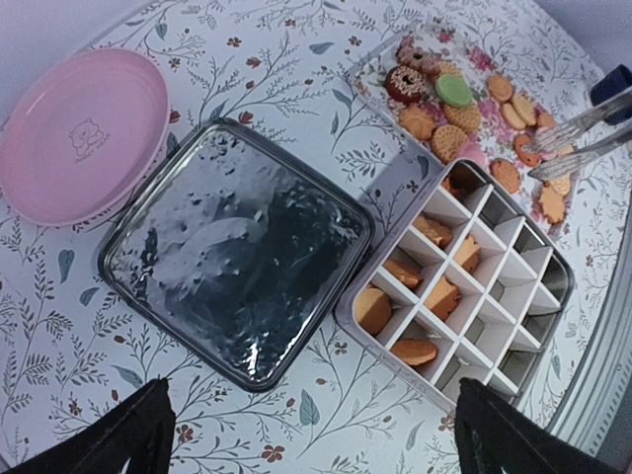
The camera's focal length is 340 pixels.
If the lid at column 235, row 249 tows the green cookie behind it, which way is the pair heading in the image, left or right? left
Making a two-panel strip of the lid and the green cookie arranged as they are in the photo, which panel goes on the left, the green cookie or the lid? the lid
